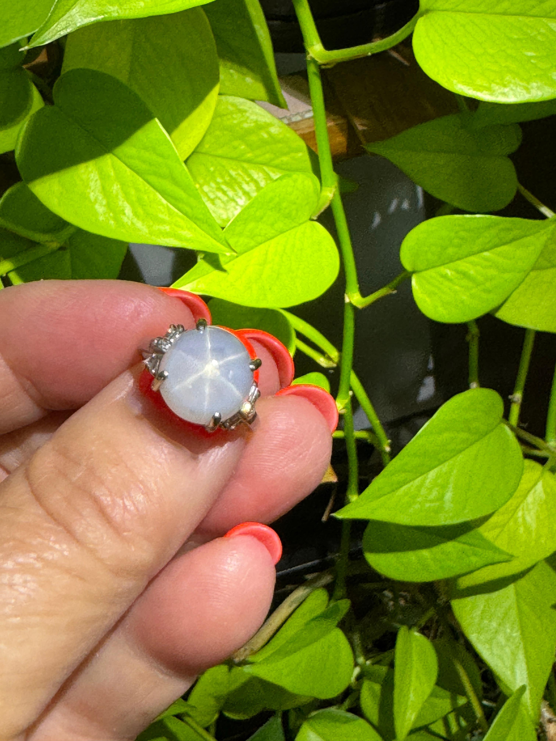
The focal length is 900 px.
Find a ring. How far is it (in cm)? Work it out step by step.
Location: (205, 375)
Endpoints: (155, 338), (256, 412)
Span in the image = sqrt((256 - 155)**2 + (412 - 338)**2) = 125 px
Physical span ~ 1.8 cm
Distance = focal length * physical span / span in the image = 900 * 1.8 / 125 = 13.0 cm
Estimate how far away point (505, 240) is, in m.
0.148
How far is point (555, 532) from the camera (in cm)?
17.6
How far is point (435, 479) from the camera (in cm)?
15.6
